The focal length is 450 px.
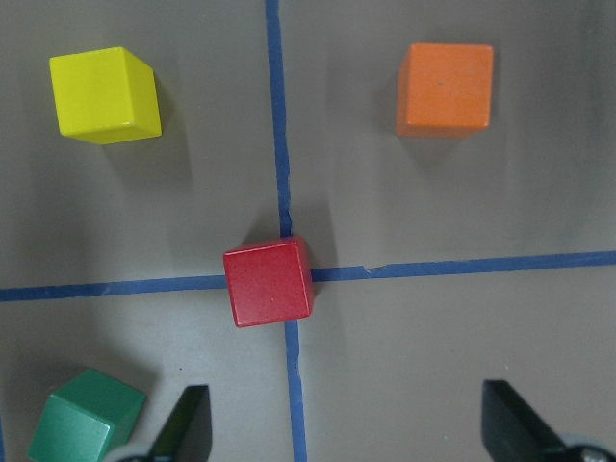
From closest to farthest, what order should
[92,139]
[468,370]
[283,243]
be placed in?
[283,243], [92,139], [468,370]

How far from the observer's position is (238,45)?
31.8 centimetres

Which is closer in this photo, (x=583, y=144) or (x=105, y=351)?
(x=583, y=144)

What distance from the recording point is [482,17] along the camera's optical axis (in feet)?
1.014

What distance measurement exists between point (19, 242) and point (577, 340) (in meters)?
0.417

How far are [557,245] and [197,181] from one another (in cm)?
26.2

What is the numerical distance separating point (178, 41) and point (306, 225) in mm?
160

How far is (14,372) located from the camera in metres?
0.343

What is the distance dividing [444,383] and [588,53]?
9.98 inches

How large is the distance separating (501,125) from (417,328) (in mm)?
156

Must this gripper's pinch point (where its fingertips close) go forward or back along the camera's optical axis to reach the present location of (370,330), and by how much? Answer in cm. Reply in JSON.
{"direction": "forward", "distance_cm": 16.8}

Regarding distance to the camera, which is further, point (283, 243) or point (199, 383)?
point (199, 383)

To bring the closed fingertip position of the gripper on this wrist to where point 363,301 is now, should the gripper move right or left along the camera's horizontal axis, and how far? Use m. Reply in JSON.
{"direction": "right", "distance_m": 0.027}

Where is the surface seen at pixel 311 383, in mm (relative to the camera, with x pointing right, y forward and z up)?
(1, 333, -113)

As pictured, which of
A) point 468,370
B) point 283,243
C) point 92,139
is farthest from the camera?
point 468,370

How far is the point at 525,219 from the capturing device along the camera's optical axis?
317mm

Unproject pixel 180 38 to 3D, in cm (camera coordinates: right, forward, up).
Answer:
(-9.2, 31.9, 13.7)

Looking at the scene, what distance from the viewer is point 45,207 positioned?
33.3cm

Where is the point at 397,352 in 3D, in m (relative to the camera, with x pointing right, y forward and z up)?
(0.064, 0.328, -0.089)

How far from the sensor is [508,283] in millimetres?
321

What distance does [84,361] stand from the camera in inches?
13.38

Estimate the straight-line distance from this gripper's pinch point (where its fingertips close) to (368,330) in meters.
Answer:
0.171

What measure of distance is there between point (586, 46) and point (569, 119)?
0.051 m

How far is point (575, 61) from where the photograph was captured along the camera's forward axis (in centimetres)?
30.8

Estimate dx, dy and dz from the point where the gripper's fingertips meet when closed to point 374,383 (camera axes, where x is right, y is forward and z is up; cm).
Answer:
(3.6, 17.0, -5.5)

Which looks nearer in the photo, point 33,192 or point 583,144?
point 583,144

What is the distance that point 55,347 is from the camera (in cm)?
34.0
